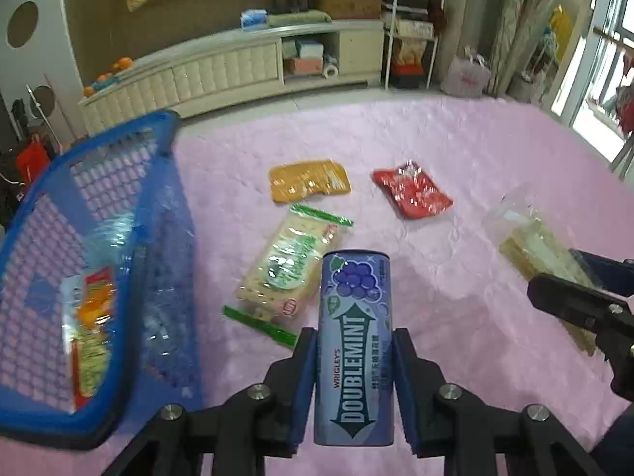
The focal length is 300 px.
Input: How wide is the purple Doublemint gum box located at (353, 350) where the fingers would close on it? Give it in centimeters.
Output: Approx. 2.7 cm
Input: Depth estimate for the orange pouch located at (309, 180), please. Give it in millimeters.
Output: Approx. 322 mm
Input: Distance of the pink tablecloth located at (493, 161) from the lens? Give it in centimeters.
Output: Approx. 38.1 cm
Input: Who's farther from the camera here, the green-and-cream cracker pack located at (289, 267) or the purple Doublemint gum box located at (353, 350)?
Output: The green-and-cream cracker pack
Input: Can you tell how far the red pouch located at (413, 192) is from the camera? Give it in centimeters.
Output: Approx. 31.3 cm
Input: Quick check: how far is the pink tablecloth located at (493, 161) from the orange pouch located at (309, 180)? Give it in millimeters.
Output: Approx. 266 mm
